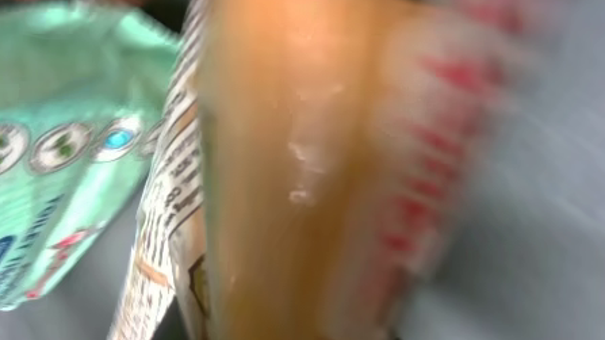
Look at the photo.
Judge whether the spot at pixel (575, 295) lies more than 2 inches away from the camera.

Yes

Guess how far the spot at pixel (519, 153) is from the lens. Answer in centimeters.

About 10.3 centimeters from the camera.

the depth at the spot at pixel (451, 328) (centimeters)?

11.2 centimeters, roughly.

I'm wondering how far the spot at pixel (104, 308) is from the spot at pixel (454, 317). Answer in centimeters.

Looks like 11.0 centimeters.

